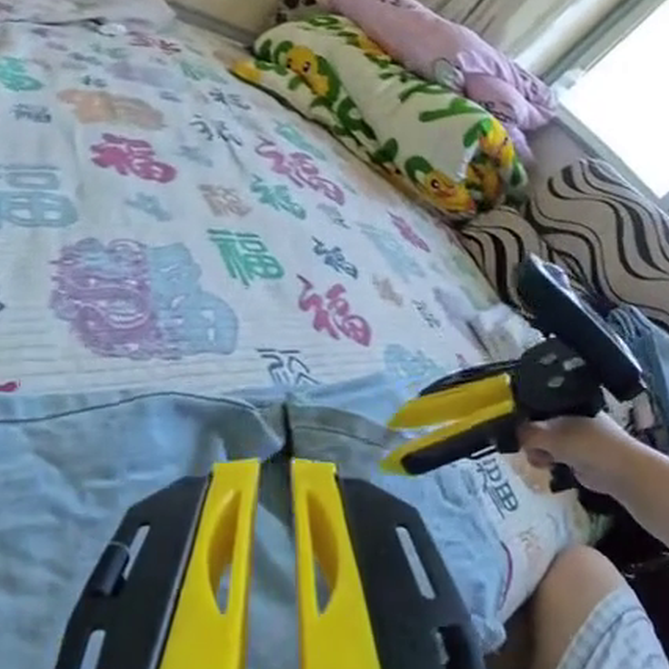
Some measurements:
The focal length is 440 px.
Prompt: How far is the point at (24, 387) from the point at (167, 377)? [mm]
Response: The distance is about 140 millimeters.

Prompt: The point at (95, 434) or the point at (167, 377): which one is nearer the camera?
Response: The nearer one is the point at (95, 434).

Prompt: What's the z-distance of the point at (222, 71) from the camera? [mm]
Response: About 1364 millimeters from the camera.

